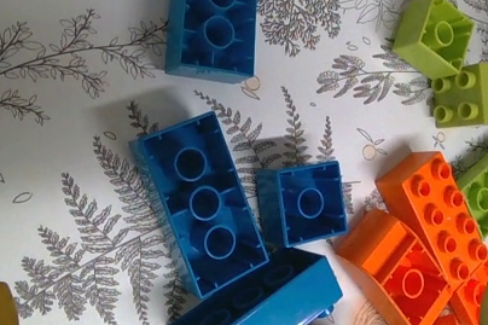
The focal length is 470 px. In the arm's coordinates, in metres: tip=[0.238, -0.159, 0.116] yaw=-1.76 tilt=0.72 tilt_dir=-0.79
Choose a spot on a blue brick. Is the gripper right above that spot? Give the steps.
Blue brick: pixel (183, 160)
Going straight down, the gripper lands at: (130, 245)
Offset right in the picture ≈ 0.016 m
Offset up in the picture ≈ 0.033 m
Picture right, in the arm's axes = (cos(yaw), sin(yaw)) = (cos(-1.76), sin(-1.76)) = (-0.188, -0.982)
Picture up, in the arm's axes = (-sin(yaw), cos(yaw)) = (0.982, -0.188)
Move = offset right · picture right + offset up · picture up = 0.016 · (-0.188, -0.982) + 0.033 · (0.982, -0.188) = (0.029, -0.022) m
Goal = tip + move = (0.238, -0.159) + (0.029, -0.022) = (0.267, -0.181) m
Length of the move = √(0.029² + (-0.022)²) = 0.036 m
Lined up (within 0.02 m)? 0.036 ≥ 0.02, so no
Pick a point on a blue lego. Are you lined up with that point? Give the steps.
Blue lego: pixel (213, 17)
Going straight down, the gripper lands at: (130, 245)
Offset right in the picture ≈ 0.025 m
Offset up in the picture ≈ 0.087 m
Picture right, in the arm's axes = (cos(yaw), sin(yaw)) = (cos(-1.76), sin(-1.76)) = (-0.188, -0.982)
Picture up, in the arm's axes = (-sin(yaw), cos(yaw)) = (0.982, -0.188)
Move = offset right · picture right + offset up · picture up = 0.025 · (-0.188, -0.982) + 0.087 · (0.982, -0.188) = (0.081, -0.041) m
Goal = tip + move = (0.238, -0.159) + (0.081, -0.041) = (0.319, -0.200) m
Length of the move = √(0.081² + (-0.041)²) = 0.091 m
Lined up (within 0.02 m)? 0.091 ≥ 0.02, so no
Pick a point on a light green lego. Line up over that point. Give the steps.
Light green lego: pixel (433, 36)
Going straight down, the gripper lands at: (130, 245)
Offset right in the picture ≈ 0.147 m
Offset up in the picture ≈ 0.096 m
Picture right, in the arm's axes = (cos(yaw), sin(yaw)) = (cos(-1.76), sin(-1.76)) = (-0.188, -0.982)
Picture up, in the arm's axes = (-sin(yaw), cos(yaw)) = (0.982, -0.188)
Move = offset right · picture right + offset up · picture up = 0.147 · (-0.188, -0.982) + 0.096 · (0.982, -0.188) = (0.067, -0.162) m
Goal = tip + move = (0.238, -0.159) + (0.067, -0.162) = (0.305, -0.321) m
Length of the move = √(0.067² + (-0.162)²) = 0.175 m
Lined up to begin with (within 0.02 m)? 0.175 ≥ 0.02, so no
